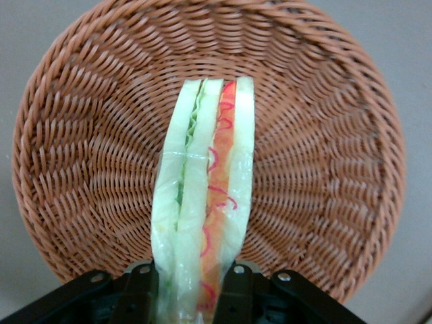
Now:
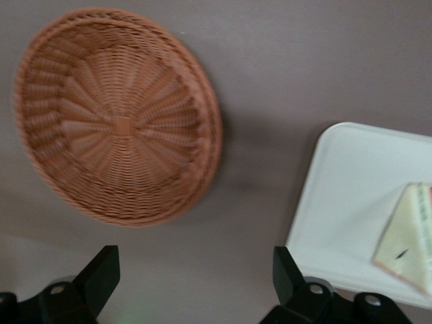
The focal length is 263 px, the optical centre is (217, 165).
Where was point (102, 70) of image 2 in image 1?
hidden
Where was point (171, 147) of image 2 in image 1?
[262, 232]
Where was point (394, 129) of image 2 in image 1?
out of view
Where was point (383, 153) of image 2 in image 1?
out of view
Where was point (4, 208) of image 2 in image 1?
out of view
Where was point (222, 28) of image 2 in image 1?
[411, 94]
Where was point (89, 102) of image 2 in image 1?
[158, 125]
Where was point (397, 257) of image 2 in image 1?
out of view
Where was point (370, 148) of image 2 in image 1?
out of view
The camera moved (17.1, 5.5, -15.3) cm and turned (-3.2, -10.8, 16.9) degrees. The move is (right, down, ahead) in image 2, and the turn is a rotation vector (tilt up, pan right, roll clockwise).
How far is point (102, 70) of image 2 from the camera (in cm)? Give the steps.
Same point in image 1: hidden, so can't triangulate
Depth: about 36.6 cm
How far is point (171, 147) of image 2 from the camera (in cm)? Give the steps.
Same point in image 1: (262, 232)
Lens distortion: small
With the camera's turn undone = (262, 232) rotated by (3.2, 10.8, -16.9) degrees = (330, 196)
Parallax in x = 330 - 171 = 159 px
Pixels from centre = 330 - 217 = 113 px
Depth = (focal length * move right - pixels from centre * move ahead) / parallax = (263 * 17.1 - 113 * (-15.3)) / 159 = (4497.3 - (-1728.9)) / 159 = 6226.2 / 159 = 39.2 cm
